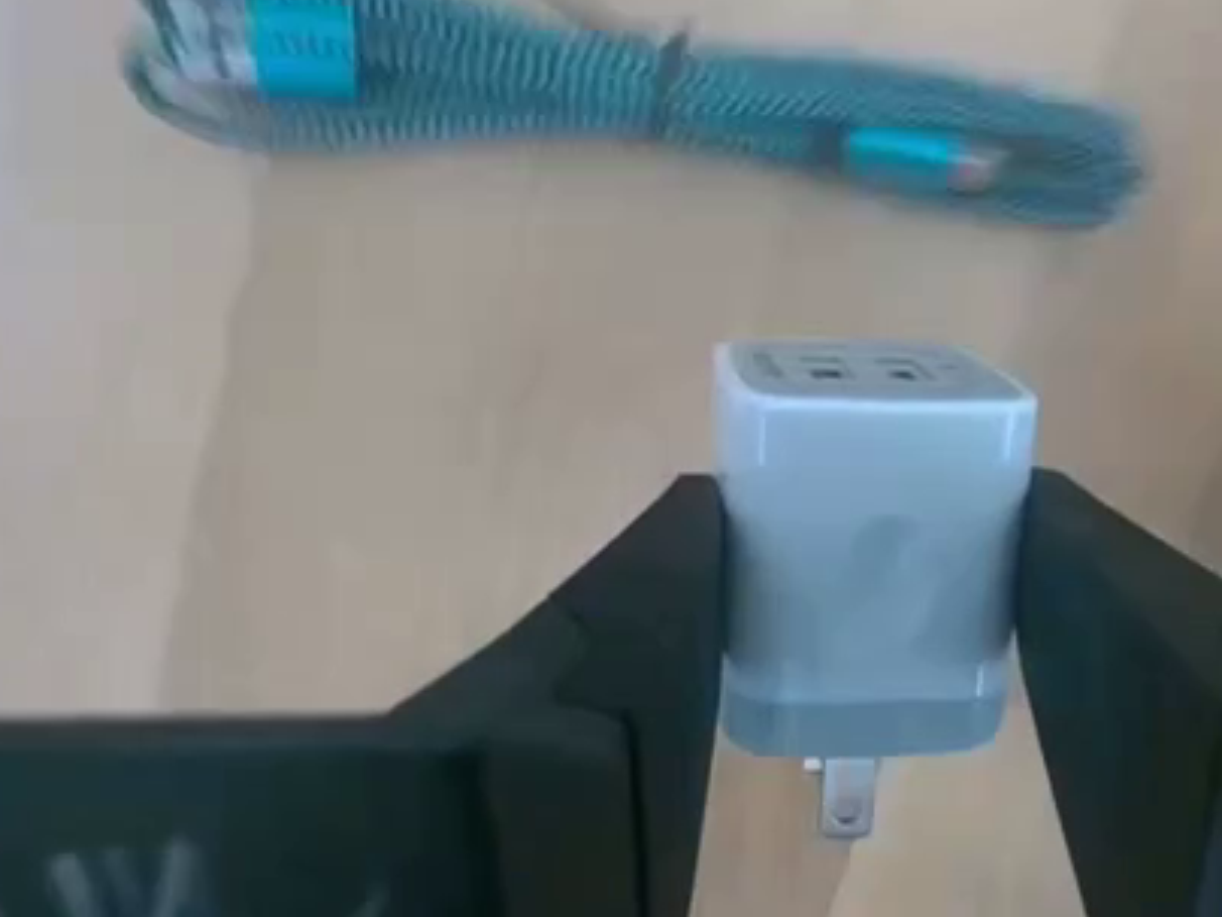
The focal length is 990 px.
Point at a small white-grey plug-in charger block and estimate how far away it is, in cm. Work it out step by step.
Position in the image: (878, 564)
Opposite edges: (733, 587), (1011, 587)
Size in the image = 1011 - 733 = 278 px
Physical size ≈ 2.7 cm
Depth = focal length × physical size / size in the image = 990 × 2.7 / 278 = 9.6 cm
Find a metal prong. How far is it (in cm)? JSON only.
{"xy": [839, 803], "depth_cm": 10.7}
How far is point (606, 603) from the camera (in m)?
0.08
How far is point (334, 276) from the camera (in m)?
0.18
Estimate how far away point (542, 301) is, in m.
0.18
